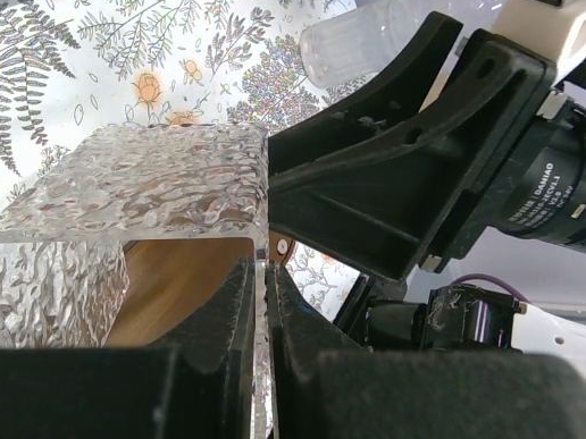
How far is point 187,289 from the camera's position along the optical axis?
0.27 m

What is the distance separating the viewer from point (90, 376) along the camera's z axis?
1.25 inches

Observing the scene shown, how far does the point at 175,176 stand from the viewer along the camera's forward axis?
16.1 cm

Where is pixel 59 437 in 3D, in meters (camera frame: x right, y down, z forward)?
(-0.016, 0.015, 0.029)

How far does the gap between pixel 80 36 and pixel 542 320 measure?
427 millimetres

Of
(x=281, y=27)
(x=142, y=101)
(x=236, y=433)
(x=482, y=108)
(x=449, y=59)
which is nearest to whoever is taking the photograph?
(x=236, y=433)

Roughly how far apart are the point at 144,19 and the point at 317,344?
28.4cm

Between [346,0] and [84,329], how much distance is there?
18.53 inches

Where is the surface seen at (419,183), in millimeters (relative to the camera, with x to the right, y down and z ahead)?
(51, -15, 184)

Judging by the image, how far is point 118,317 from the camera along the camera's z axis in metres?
0.24

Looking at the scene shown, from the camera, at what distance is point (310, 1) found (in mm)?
453

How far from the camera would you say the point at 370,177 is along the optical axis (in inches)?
7.25

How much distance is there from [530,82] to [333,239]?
9.5cm

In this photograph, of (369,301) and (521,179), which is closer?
(521,179)

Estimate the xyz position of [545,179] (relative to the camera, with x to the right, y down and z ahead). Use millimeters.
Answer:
(103, -16, 188)

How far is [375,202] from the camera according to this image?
189 millimetres

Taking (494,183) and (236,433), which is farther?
(494,183)

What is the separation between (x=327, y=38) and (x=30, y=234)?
0.36 m

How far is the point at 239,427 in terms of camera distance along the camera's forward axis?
0.06 metres

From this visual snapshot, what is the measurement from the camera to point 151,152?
187 millimetres

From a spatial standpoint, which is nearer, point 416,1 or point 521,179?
point 521,179

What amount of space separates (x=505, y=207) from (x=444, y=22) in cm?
8.6

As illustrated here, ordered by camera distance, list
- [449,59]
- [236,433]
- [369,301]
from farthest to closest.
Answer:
[369,301] → [449,59] → [236,433]
